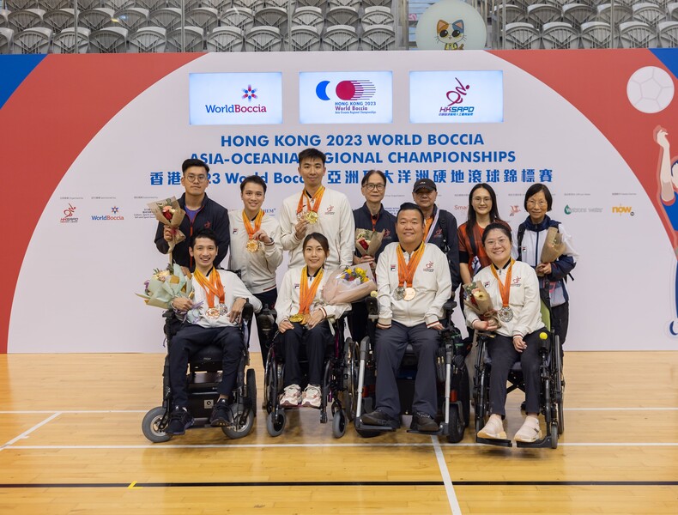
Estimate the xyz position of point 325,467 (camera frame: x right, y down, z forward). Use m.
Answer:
(-0.07, 1.04, 3.62)

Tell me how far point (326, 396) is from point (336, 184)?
3215 mm

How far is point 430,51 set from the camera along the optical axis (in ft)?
22.5

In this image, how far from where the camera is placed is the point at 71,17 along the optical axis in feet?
24.0

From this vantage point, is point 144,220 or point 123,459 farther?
point 144,220

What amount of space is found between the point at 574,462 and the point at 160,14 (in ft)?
19.0

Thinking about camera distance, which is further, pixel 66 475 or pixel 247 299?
pixel 247 299

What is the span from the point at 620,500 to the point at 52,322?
18.1 feet

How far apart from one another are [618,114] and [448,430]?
4225 millimetres

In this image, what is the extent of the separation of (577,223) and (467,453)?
144 inches

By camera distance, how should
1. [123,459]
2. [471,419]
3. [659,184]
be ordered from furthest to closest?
1. [659,184]
2. [471,419]
3. [123,459]

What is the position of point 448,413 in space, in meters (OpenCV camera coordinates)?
(0.57, 0.81, 3.81)

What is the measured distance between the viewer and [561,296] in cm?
445

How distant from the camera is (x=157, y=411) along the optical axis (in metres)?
4.04

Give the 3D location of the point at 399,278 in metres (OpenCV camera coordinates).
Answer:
(0.35, 0.12, 4.23)

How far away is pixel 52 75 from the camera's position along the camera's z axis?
22.8ft

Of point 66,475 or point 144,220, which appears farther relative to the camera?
point 144,220

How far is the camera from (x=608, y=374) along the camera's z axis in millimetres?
5832

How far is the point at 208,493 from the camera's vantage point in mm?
3279

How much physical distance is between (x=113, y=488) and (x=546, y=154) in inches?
197

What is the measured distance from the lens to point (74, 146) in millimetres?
6926

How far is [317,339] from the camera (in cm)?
407

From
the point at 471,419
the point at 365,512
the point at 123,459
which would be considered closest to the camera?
the point at 365,512
